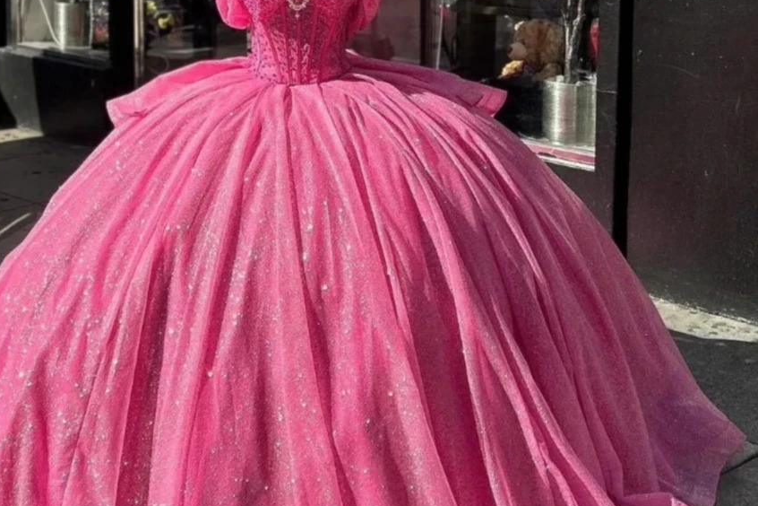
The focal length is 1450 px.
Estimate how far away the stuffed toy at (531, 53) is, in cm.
644.5
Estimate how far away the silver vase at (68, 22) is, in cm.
893.0
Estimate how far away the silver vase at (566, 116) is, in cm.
625.8
